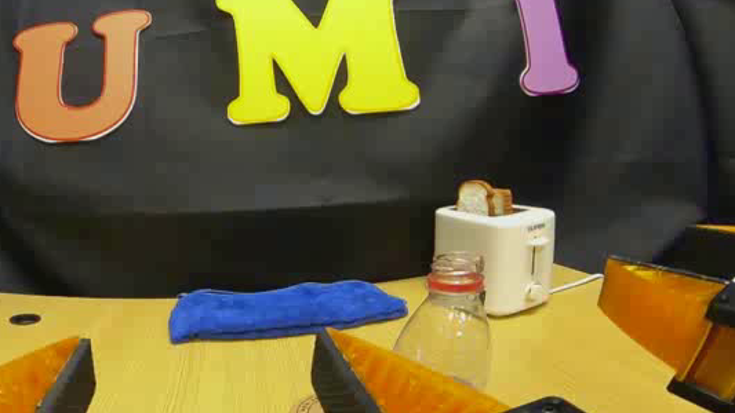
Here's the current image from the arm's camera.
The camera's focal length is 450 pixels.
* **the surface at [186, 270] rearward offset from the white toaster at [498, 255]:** 13 cm
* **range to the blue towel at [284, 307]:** 65 cm
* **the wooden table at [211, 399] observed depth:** 41 cm
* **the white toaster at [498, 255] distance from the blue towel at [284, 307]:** 33 cm
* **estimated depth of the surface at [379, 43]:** 76 cm
